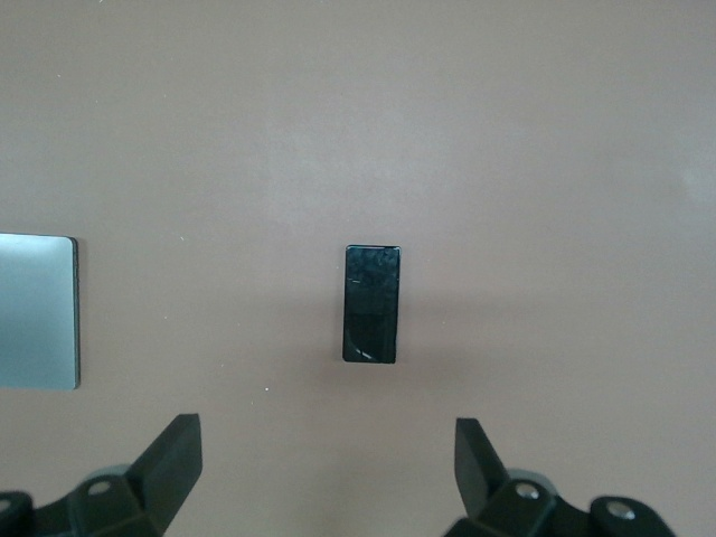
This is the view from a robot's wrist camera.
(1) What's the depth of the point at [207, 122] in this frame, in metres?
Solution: 0.563
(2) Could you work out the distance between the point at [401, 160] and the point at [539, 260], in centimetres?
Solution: 22.7
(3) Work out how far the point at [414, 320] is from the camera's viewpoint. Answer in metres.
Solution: 0.586
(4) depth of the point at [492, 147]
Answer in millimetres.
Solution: 561
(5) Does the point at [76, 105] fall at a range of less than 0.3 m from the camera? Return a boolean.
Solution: False
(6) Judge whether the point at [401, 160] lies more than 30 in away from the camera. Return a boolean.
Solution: False
